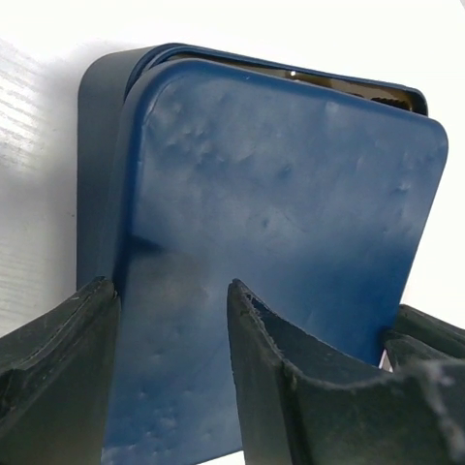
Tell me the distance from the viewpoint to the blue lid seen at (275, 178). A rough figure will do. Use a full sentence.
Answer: The photo places the blue lid seen at (275, 178) at a depth of 17 cm.
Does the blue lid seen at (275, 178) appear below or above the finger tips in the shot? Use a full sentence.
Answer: The blue lid seen at (275, 178) appears above the finger tips in the shot.
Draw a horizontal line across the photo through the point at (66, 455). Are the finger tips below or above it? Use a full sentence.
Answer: The finger tips appear above the point at (66, 455) in the photo.
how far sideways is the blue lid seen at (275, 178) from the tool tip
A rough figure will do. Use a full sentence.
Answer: Lining my fingers up with the blue lid seen at (275, 178) takes a sideways move of 4 cm right.
